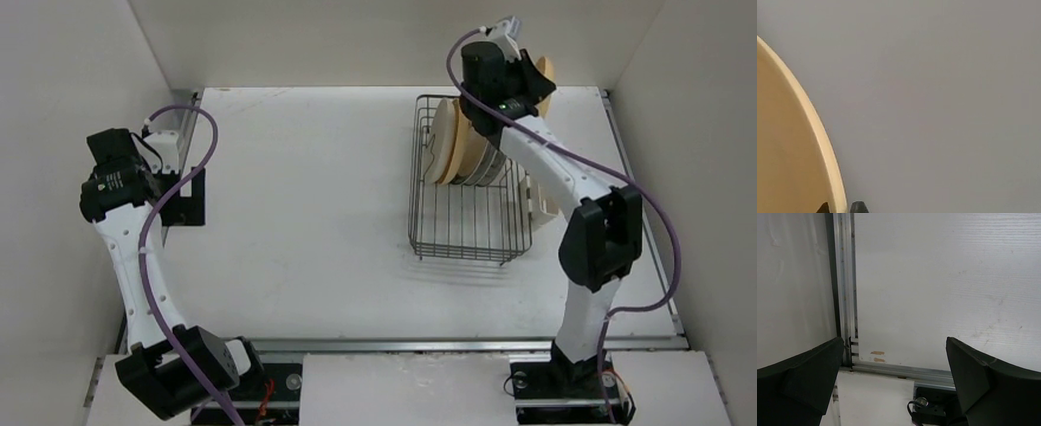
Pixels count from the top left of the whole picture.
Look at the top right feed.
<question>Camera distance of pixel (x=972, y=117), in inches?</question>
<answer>18.2 in.</answer>
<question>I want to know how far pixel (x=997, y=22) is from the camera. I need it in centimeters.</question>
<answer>42.9 cm.</answer>
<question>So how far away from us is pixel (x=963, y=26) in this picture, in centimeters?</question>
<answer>44.3 cm.</answer>
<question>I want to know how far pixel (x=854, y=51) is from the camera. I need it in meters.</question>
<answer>0.501 m.</answer>
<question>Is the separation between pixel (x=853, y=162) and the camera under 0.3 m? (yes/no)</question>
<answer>No.</answer>
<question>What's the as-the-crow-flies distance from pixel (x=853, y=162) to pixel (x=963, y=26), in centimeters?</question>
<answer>23.2 cm.</answer>
